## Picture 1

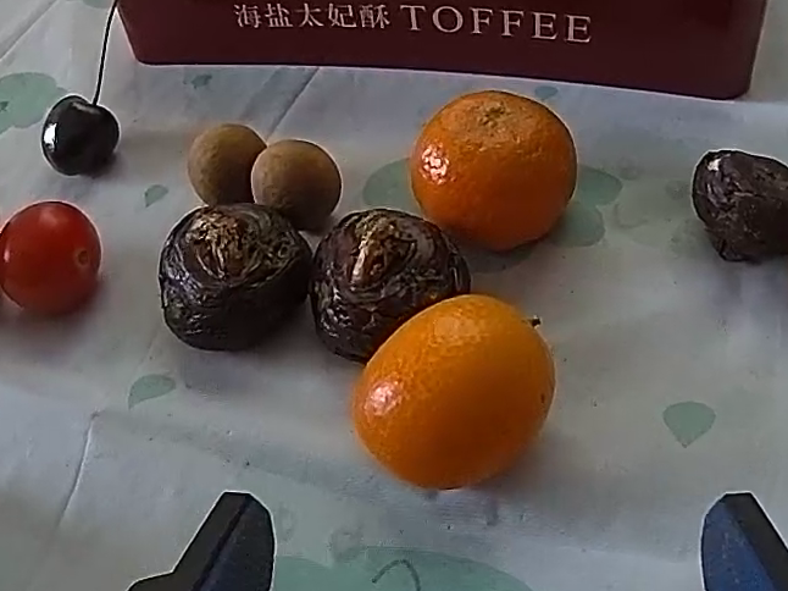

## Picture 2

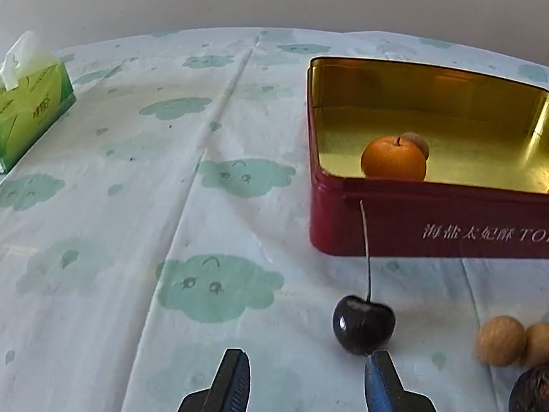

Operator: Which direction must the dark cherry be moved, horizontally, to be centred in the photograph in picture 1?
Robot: Right.
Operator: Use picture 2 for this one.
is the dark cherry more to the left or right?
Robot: Right.
